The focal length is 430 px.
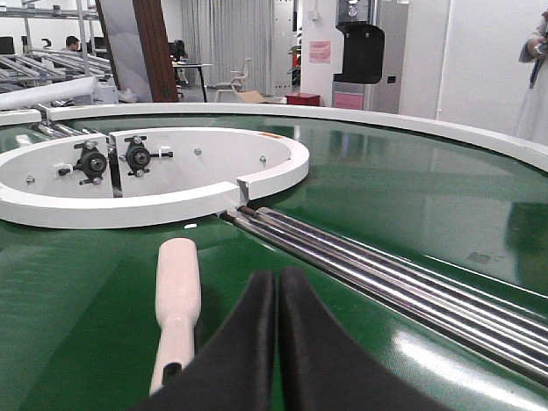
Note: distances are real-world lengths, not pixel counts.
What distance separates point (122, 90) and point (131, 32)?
34.4 centimetres

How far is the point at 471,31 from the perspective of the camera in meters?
3.150

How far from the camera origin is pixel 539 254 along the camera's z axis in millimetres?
564

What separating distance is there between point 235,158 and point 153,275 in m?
0.660

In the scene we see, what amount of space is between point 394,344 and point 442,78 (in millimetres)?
3407

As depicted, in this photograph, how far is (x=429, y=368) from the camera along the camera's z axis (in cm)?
36.7

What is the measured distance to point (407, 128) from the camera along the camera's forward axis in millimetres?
1419

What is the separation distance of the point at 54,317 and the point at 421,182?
0.685 meters

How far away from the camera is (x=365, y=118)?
155.5 centimetres

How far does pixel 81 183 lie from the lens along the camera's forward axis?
3.385 ft

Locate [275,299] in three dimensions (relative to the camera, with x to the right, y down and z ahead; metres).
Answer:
(0.000, 0.022, 0.103)

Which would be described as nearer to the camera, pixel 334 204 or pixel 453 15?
pixel 334 204

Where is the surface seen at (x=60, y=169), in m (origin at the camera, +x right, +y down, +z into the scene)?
(-0.477, -0.080, 0.976)

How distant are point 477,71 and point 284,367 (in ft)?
11.790

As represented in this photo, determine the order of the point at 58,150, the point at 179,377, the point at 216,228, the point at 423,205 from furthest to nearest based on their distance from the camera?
the point at 58,150 → the point at 423,205 → the point at 216,228 → the point at 179,377

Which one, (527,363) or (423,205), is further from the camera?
(423,205)

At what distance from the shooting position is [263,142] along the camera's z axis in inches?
42.80

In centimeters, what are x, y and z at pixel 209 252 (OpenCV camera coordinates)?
(-8.3, 6.1, 56.6)

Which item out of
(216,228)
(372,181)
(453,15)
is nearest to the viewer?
(216,228)

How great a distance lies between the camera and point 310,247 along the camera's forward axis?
0.585 m

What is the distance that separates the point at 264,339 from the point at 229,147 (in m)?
1.080

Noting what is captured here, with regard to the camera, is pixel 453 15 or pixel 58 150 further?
pixel 453 15

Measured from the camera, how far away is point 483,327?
1.380 feet
